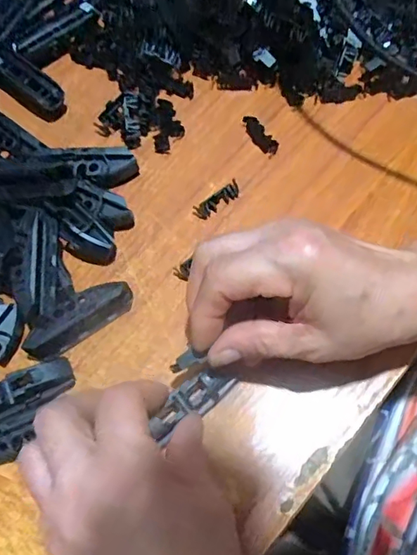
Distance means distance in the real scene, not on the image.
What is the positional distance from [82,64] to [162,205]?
0.152m

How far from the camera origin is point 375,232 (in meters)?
0.340

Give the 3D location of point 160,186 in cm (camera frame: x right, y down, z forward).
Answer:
(-3.4, -6.5, 36.8)

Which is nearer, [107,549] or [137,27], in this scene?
[107,549]

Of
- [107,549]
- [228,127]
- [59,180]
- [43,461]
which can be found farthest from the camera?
[228,127]

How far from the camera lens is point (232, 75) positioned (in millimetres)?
393

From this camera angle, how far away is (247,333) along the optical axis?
26.3 cm

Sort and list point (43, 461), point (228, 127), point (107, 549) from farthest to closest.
point (228, 127)
point (43, 461)
point (107, 549)

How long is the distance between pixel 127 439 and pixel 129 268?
0.148 metres

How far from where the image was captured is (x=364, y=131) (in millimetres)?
371

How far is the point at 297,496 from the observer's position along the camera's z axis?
275mm

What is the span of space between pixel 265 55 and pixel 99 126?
0.134 meters

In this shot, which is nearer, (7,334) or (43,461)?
(43,461)

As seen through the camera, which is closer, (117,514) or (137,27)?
(117,514)

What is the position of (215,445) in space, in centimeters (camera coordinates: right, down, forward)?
(0.4, 9.9, 28.8)

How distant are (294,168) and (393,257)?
0.132 metres

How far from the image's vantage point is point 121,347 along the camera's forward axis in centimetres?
32.2

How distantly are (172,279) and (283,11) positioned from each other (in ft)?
0.682

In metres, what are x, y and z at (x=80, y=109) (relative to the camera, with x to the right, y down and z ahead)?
(-0.099, -0.130, 0.404)

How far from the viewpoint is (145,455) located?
8.53 inches

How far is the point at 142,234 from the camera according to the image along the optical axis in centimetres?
35.2

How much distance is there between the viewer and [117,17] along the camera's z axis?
1.369ft

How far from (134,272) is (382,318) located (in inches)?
6.77
